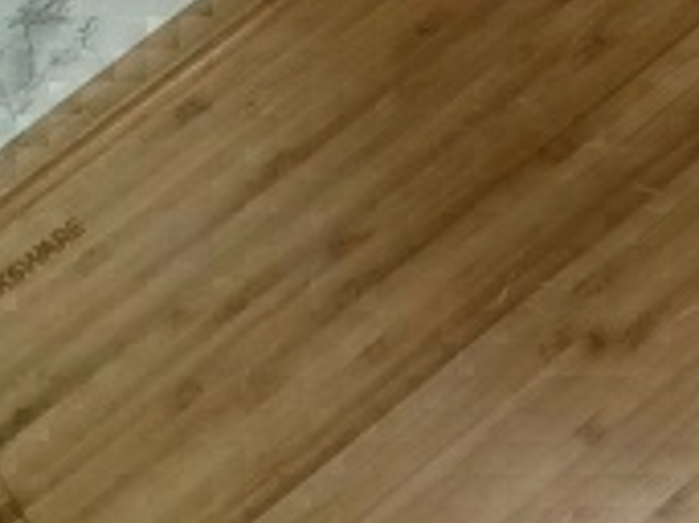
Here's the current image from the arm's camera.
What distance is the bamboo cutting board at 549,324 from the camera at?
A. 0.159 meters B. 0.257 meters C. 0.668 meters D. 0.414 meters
D

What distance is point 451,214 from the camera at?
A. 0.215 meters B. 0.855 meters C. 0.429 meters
C

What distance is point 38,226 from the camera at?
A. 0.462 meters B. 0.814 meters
A

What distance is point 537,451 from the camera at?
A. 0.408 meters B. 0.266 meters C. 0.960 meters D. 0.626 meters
A

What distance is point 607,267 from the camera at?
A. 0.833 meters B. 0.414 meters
B

